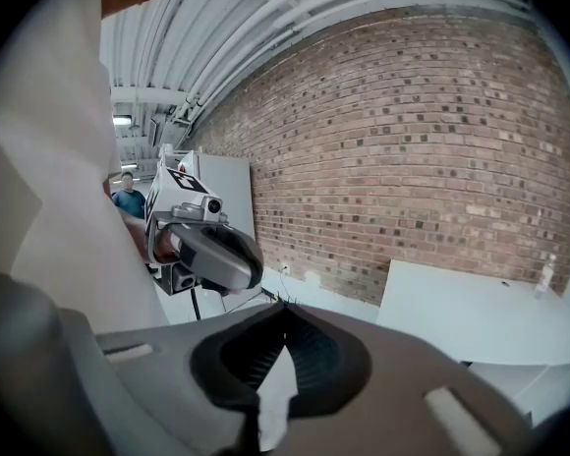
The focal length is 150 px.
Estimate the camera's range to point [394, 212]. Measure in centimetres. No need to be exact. Around 78 centimetres.
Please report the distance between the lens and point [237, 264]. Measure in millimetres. Around 102 millimetres.
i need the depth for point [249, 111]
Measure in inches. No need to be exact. Around 58 inches.
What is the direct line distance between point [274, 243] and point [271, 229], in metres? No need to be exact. Around 0.15 metres.
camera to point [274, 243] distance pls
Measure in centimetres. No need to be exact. Around 155 centimetres.
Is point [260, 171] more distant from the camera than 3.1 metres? No.
